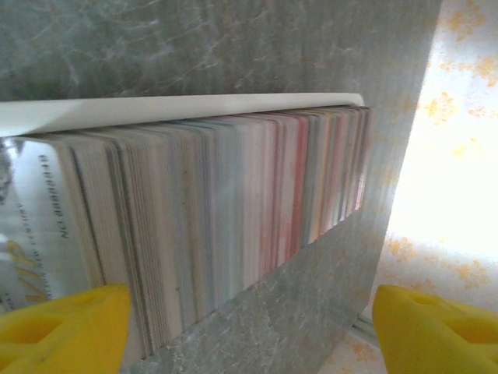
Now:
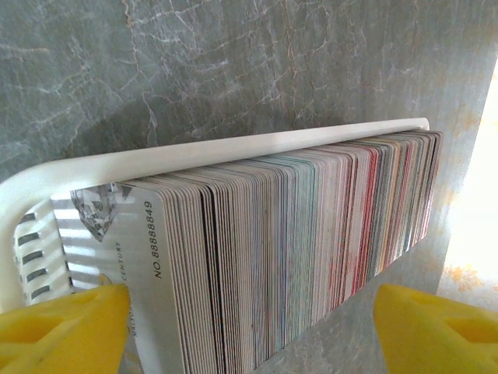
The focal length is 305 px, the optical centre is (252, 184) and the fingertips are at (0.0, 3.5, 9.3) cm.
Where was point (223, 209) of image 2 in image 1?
[134, 168]
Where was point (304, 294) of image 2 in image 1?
[234, 258]
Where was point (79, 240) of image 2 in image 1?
out of view
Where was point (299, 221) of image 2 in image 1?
[224, 184]
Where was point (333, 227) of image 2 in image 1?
[262, 192]
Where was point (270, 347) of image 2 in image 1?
[199, 309]
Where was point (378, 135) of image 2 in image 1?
[312, 107]
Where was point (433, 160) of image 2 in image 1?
[365, 134]
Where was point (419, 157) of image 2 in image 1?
[351, 130]
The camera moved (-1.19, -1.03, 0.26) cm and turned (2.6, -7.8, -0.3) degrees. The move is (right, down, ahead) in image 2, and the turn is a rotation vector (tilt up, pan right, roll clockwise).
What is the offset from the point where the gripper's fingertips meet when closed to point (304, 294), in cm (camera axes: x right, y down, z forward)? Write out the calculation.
Same point in image 1: (234, 258)
Lens distortion: small
Without the rotation = (234, 258) rotated by (-2.6, 7.8, 0.3) degrees = (275, 273)
Parallax in x = 275 - 304 = -29 px
Pixels from centre = 275 - 252 = 23 px
Depth = (focal length * move right - pixels from centre * move ahead) / parallax = (305 * (-1.19) - 23 * 0.26) / (-29) = (-362.95 - 5.98) / (-29) = -368.93 / (-29) = 12.7 cm
Right of the camera = (x - centre x) * depth / focal length = (304 - 252) * 12.7 / 305 = 2.2 cm
Down from the camera = (y - centre y) * depth / focal length = (294 - 184) * 12.7 / 305 = 4.6 cm
Offset = (right, down, depth) - fingertips = (2.2, 4.6, 12.7) - (0.0, 3.5, 9.3) = (2.2, 1.1, 3.4) cm
If I closed now, would that point be between the fingertips? no
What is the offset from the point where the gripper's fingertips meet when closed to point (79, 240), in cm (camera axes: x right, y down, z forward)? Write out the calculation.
Same point in image 1: out of view, so can't triangulate
Estimated depth ~ 10.3 cm
Right of the camera = (x - centre x) * depth / focal length = (79 - 252) * 10.3 / 305 = -5.8 cm
Down from the camera = (y - centre y) * depth / focal length = (240 - 184) * 10.3 / 305 = 1.9 cm
Offset = (right, down, depth) - fingertips = (-5.8, 1.9, 10.3) - (0.0, 3.5, 9.3) = (-5.8, -1.6, 1.0) cm
If I closed now, would that point be between the fingertips? no
